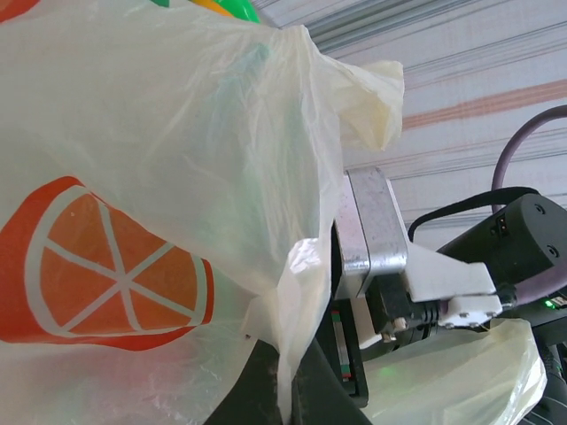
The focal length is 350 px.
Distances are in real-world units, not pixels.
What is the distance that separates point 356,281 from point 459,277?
35mm

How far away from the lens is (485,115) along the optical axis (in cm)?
68.8

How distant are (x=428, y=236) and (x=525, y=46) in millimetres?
410

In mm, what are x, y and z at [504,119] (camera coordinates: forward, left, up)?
(672, -442, 179)

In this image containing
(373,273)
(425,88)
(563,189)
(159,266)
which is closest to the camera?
(373,273)

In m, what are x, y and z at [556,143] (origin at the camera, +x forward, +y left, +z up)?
(0.635, -0.515, 0.124)

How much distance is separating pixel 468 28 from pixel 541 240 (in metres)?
0.713

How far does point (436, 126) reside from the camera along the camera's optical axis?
73.1cm

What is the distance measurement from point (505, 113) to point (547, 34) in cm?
15.1

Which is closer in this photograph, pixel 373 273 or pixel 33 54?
pixel 373 273

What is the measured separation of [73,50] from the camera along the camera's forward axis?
15.4 centimetres

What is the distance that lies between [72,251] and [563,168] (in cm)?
78.9

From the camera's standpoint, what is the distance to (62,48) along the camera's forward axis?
0.508ft

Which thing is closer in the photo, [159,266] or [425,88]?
[159,266]

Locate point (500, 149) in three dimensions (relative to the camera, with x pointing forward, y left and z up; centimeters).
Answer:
(67.6, -43.7, 12.1)

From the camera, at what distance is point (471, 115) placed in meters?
0.699

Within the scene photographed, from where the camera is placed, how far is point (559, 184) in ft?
2.080

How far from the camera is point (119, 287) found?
0.137 m

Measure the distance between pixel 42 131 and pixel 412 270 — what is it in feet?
0.516

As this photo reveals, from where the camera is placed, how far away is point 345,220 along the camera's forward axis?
0.124 metres

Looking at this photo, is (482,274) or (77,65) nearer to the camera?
(482,274)

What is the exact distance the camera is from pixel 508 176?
2.201 feet

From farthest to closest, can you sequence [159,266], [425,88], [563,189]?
1. [425,88]
2. [563,189]
3. [159,266]
